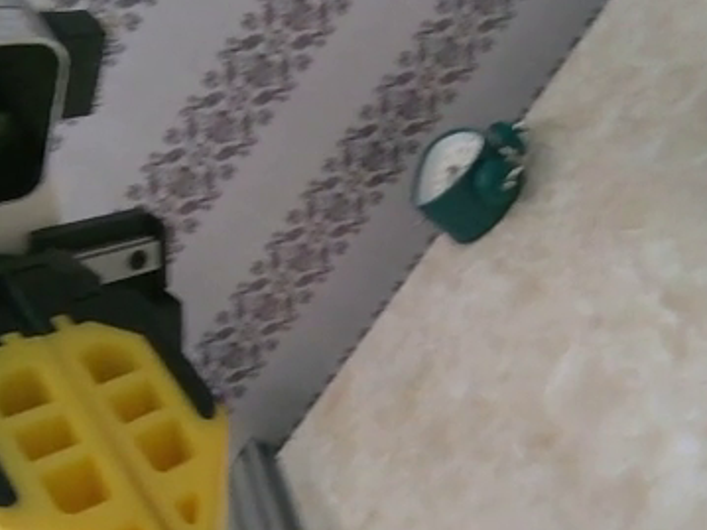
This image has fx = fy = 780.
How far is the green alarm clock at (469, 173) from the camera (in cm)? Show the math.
Physical span ≈ 9.3 cm
Opposite edges: (469, 129), (469, 241)
Span in the image = 241 - 129 = 112 px
Distance = focal length * physical span / span in the image = 780 * 9.3 / 112 = 64.8 cm
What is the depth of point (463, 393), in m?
0.563
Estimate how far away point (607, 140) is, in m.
0.580
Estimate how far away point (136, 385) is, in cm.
16.3
